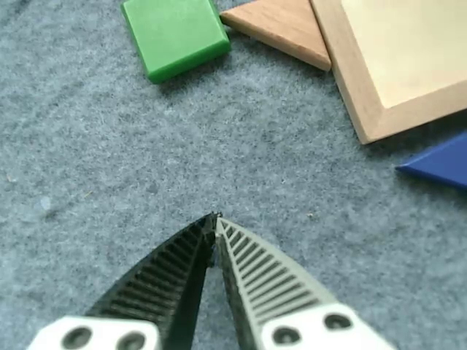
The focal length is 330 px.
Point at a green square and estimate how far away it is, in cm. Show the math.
Position in the image: (179, 34)
Edge pixels: (136, 44), (216, 12)
Size in pixels = sqrt((216 - 136)^2 + (44 - 12)^2) = 86 px
Actual size ≈ 3.4 cm
Distance from the camera = focal length * actual size / size in pixels = 330 * 3.4 / 86 = 13.0 cm
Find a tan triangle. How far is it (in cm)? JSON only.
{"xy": [284, 25], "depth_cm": 12.6}
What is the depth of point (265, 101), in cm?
13.5
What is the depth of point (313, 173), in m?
0.131
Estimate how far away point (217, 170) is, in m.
0.136
